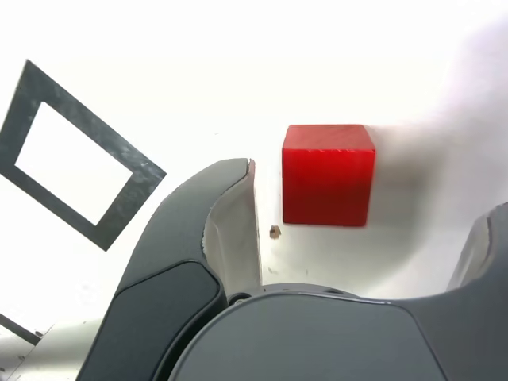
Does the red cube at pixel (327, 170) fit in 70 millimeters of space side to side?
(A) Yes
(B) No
A
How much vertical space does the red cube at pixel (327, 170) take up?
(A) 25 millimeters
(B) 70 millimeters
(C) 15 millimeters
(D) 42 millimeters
D
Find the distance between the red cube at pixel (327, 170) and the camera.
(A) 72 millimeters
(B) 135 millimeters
B
